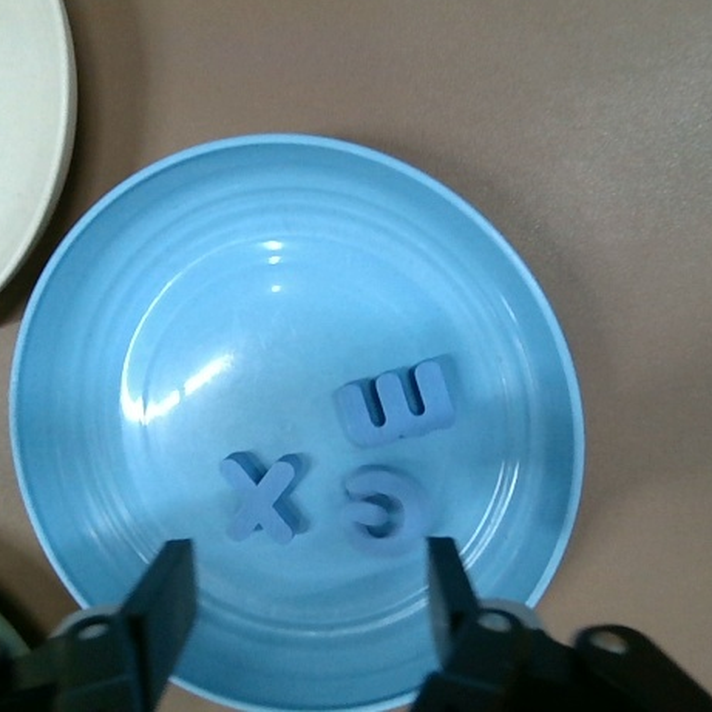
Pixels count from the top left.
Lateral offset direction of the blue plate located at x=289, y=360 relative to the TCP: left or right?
left

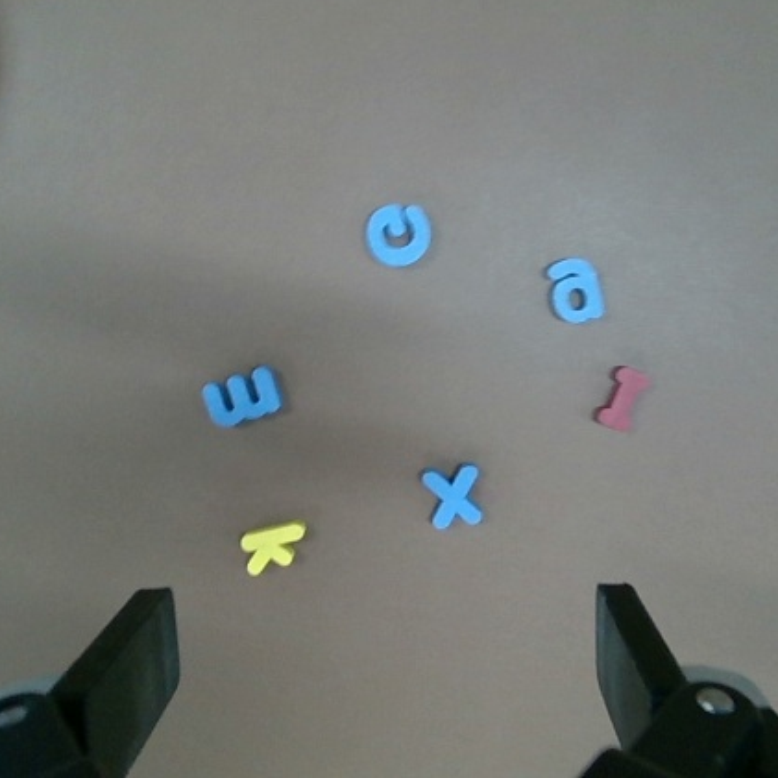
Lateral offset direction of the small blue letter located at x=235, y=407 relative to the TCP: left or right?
left

